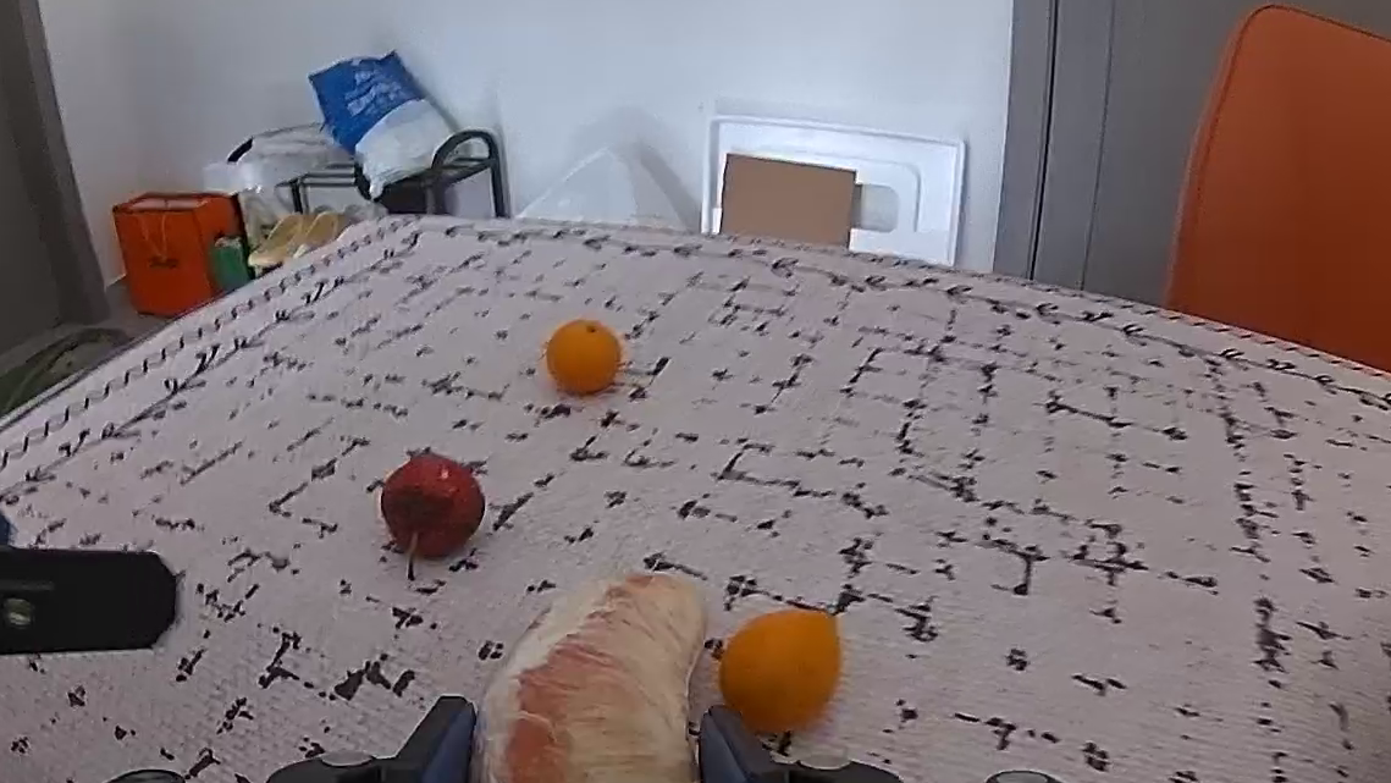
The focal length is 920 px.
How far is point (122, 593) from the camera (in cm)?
14.7
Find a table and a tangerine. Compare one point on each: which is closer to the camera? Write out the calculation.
Table: pixel (1056, 453), depth: about 25.0 cm
Tangerine: pixel (778, 667), depth: about 17.4 cm
Compare the depths: 17.4 < 25.0
Closer to the camera: tangerine
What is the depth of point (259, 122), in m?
2.041
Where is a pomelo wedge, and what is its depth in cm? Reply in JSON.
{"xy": [605, 771], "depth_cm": 11.3}
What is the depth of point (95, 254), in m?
2.364
